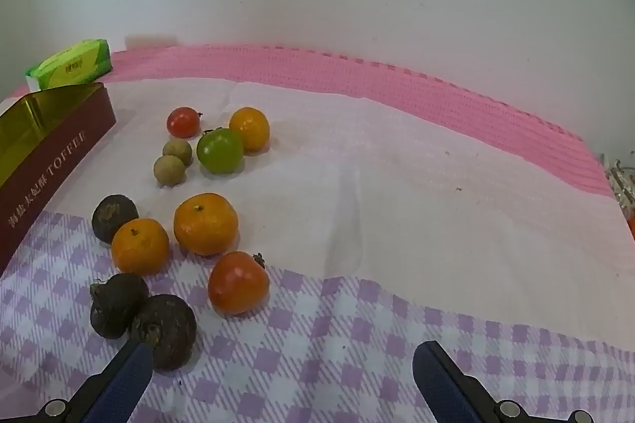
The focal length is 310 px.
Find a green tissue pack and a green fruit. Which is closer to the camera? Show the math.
Green tissue pack: pixel (78, 64), depth ~ 33.8 cm
Green fruit: pixel (220, 148), depth ~ 22.3 cm
Comparison: 22.3 < 33.8
Closer: green fruit
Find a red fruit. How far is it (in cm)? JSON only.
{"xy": [184, 121], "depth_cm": 25.5}
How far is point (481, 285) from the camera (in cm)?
19.1
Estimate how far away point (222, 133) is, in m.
0.224
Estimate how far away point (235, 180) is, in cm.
23.9
